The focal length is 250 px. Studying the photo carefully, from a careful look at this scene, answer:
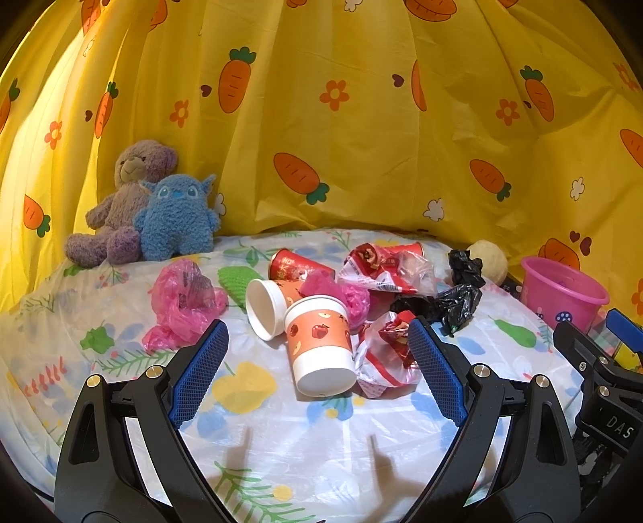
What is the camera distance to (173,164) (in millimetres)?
565

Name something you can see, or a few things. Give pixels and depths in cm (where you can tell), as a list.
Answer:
- orange apple-print cup (322, 346): 19.7 cm
- pink bucket (563, 296)
- yellow carrot-print curtain (362, 121): 49.1 cm

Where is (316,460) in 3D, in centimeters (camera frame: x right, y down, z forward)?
(-0.1, 15.7, 14.0)

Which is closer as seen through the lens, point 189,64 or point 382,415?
point 382,415

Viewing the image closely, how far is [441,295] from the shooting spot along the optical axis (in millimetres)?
317

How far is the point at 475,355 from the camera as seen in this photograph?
0.804 ft

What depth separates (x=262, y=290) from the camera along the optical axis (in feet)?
0.876

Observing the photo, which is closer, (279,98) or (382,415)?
(382,415)

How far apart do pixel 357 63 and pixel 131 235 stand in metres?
0.611

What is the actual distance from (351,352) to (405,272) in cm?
15.8

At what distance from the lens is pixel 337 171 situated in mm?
577

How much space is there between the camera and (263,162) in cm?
53.0

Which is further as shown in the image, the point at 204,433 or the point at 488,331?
the point at 488,331

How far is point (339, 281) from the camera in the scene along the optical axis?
0.327 metres

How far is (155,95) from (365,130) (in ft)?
1.951

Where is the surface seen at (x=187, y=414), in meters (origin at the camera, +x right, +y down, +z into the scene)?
(-0.046, 0.056, 0.064)

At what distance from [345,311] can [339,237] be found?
0.346 metres

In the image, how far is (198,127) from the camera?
1.568 feet
